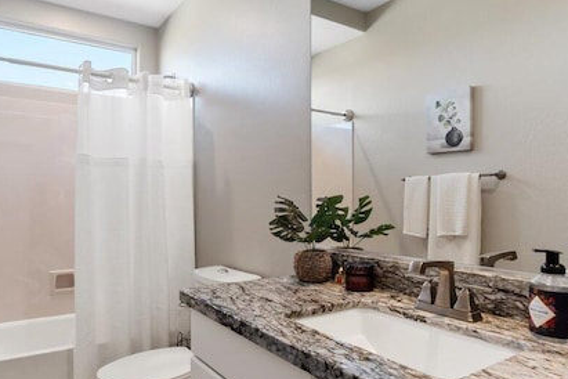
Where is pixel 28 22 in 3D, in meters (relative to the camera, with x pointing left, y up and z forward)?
(1.72, 1.12, 2.51)

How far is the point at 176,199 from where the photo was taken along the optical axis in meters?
2.21

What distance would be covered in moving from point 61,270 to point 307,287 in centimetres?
205

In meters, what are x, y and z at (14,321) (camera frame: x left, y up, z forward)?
(1.76, -0.86, 2.34)

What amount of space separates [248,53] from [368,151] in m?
0.92

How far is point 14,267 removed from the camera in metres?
2.38

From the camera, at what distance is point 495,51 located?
3.50 ft

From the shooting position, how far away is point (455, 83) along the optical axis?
1154 millimetres

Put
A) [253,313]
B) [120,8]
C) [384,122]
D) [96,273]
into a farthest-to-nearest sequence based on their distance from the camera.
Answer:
[120,8] → [96,273] → [384,122] → [253,313]

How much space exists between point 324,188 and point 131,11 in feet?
7.03

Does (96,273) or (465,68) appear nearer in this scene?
(465,68)

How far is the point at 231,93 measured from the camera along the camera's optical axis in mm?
2075

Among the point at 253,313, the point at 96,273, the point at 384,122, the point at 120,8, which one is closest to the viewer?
the point at 253,313

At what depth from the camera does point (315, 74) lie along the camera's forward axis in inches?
61.7

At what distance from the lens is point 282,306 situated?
3.44ft

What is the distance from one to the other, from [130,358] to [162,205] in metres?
0.81

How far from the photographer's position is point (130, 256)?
2.02 metres

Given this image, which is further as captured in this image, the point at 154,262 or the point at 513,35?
the point at 154,262

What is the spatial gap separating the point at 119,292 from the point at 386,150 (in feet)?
4.97

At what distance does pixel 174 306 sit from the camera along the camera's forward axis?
2.12 metres

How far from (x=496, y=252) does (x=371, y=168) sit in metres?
0.47

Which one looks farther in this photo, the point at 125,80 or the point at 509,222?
the point at 125,80

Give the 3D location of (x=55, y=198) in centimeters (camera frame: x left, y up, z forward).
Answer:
(158, -6, 256)
